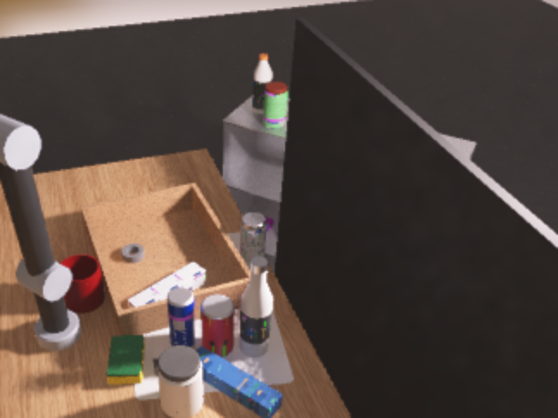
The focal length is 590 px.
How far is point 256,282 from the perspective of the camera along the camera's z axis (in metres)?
1.066

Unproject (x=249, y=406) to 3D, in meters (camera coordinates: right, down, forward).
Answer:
(-0.056, 0.366, 1.056)

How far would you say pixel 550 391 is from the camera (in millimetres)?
980

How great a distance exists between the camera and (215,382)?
108.5 cm

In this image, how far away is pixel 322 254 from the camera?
1.788 m

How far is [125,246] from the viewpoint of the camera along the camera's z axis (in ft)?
4.553

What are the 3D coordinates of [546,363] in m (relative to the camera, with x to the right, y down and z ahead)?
(0.425, 0.251, 0.980)

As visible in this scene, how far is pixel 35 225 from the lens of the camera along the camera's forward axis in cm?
97.8

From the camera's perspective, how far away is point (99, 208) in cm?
143.1

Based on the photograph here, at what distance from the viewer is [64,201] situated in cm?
155.9

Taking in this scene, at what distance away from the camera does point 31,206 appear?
95.7 centimetres

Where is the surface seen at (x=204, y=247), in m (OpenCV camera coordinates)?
(-0.187, 0.097, 1.433)
